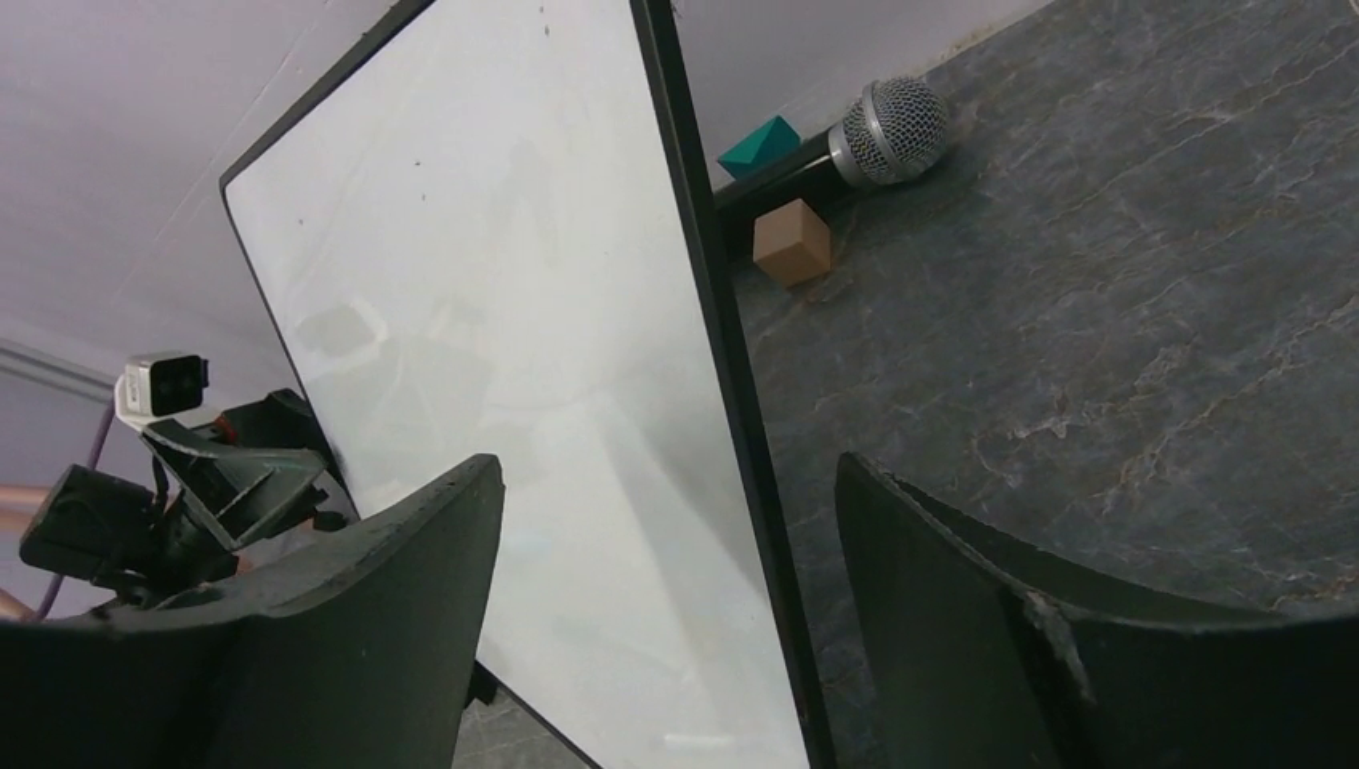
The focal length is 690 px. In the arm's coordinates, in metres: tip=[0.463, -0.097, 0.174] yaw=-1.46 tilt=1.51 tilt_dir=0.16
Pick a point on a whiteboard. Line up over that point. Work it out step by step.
Whiteboard: pixel (455, 212)
Where the gripper would land: (708, 488)
Error right in the picture ≈ -0.051 m
Error up in the picture ≈ 0.086 m
Picture right, in the arm's axes = (cos(yaw), sin(yaw)) = (cos(-1.46), sin(-1.46)) = (0.111, -0.994)
Picture up, in the arm's axes = (-sin(yaw), cos(yaw)) = (0.994, 0.111)
Move = error right × picture right + error up × picture up = -0.051 × (0.111, -0.994) + 0.086 × (0.994, 0.111) = (0.080, 0.060) m
Target = tip + move = (0.463, -0.097) + (0.080, 0.060) = (0.543, -0.037) m
Distance to move = √(0.080² + 0.060²) = 0.100 m
Already lined up (within 0.02 m)? 0.100 ≥ 0.02, so no
